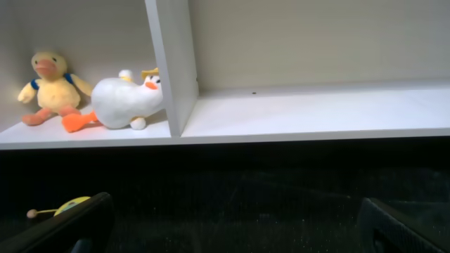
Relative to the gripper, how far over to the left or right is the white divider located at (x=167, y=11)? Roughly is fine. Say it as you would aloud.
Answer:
Left seventy-five millimetres
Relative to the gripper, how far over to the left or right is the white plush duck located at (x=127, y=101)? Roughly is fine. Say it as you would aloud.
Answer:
Left one hundred forty-three millimetres
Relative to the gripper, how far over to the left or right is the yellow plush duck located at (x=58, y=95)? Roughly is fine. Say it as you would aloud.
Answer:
Left three hundred one millimetres
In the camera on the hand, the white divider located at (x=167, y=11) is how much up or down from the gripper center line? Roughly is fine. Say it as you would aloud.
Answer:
Up sixty-seven millimetres
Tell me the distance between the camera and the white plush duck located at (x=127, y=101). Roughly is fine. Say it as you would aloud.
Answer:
Three hundred twenty-nine millimetres
